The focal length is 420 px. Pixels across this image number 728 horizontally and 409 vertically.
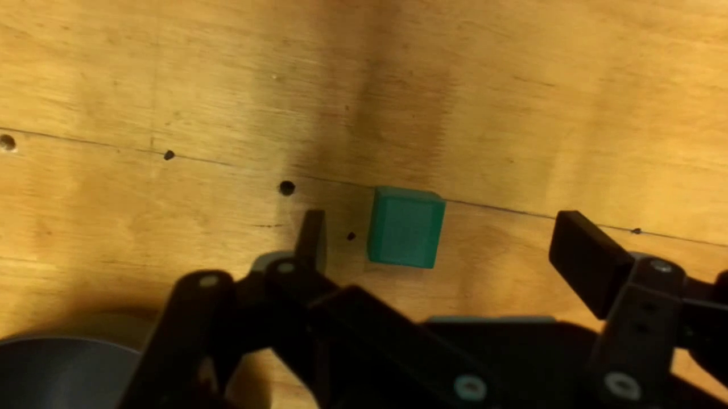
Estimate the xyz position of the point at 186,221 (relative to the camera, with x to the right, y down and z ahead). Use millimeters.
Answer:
(-105, 9, 245)

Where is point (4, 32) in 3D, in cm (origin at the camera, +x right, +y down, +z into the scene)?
(-19.3, -9.3, 22.4)

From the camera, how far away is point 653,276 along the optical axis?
110mm

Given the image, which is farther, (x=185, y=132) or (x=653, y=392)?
(x=185, y=132)

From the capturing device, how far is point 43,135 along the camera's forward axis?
9.19 inches

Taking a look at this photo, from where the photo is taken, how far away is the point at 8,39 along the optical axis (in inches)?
8.84

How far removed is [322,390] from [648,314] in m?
0.07

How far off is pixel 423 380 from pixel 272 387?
222 mm

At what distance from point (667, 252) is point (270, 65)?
26.3 centimetres

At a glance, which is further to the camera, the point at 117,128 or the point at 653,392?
the point at 117,128

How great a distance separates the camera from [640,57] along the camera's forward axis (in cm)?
23.7

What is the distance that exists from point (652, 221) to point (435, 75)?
0.16m

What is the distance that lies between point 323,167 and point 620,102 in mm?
176

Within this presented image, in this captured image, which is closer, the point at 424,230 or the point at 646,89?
the point at 424,230

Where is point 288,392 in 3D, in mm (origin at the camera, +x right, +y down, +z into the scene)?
(-50, 118, 264)

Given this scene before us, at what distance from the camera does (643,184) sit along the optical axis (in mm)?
250

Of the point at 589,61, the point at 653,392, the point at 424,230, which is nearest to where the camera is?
the point at 653,392

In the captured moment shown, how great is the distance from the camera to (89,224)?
242 mm

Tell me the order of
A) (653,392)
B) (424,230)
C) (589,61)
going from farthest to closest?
(589,61) → (424,230) → (653,392)

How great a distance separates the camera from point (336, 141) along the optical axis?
0.788 feet

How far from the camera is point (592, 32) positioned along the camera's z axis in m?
0.23

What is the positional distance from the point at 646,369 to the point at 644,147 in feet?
0.72

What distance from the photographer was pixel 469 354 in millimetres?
79
